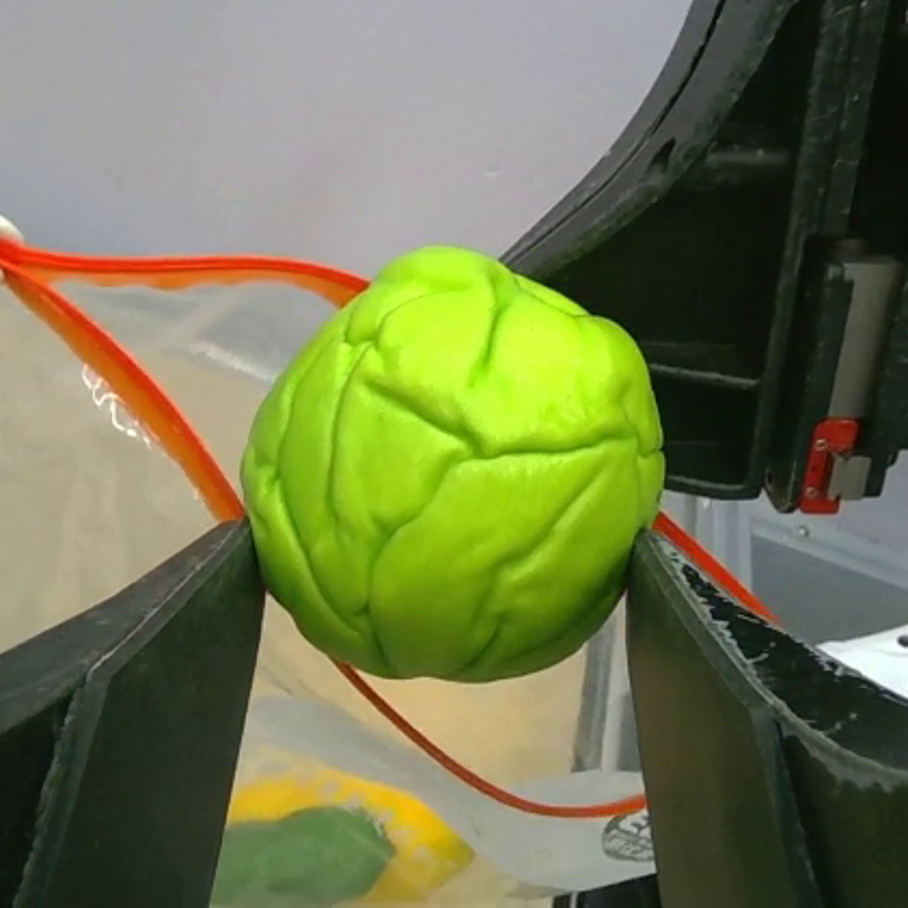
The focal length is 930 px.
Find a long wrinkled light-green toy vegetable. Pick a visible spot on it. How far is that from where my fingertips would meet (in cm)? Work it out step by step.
Where the fingertips would meet: pixel (445, 548), depth ≈ 14.8 cm
Long wrinkled light-green toy vegetable: pixel (449, 477), depth ≈ 12.4 cm
Ahead = object depth − fingertip depth = 12.4 − 14.8 = -2.4 cm
Right of the fingertips ≈ 0.2 cm
Down from the fingertips ≈ -1.3 cm
Straight-line distance = √(ahead² + right² + down²) = √((-2.4)² + 0.2² + (-1.3)²) = 2.7 cm
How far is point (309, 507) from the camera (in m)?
0.129
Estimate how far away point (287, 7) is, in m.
0.529
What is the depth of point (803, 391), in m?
0.162
